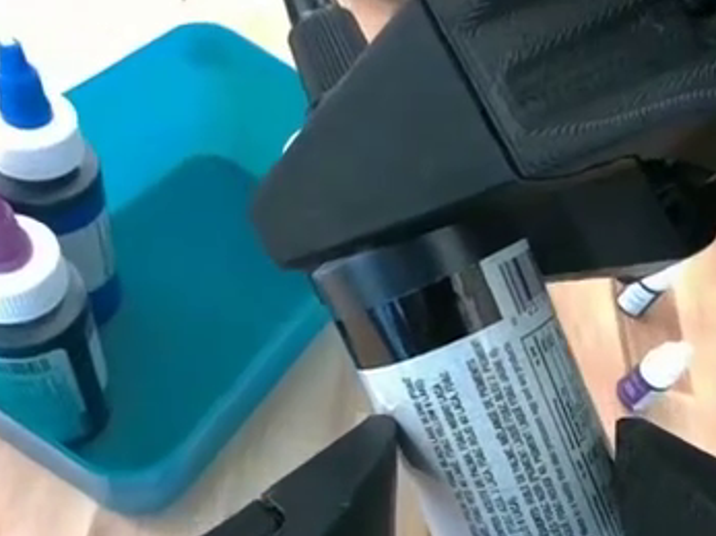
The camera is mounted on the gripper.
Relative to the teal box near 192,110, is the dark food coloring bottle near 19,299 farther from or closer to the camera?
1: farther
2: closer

2

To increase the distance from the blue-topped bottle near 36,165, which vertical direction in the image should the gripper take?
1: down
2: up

1

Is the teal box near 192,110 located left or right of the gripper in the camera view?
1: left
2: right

1

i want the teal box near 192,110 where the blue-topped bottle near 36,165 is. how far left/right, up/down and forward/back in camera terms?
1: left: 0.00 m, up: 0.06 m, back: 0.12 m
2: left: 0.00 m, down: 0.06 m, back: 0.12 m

2

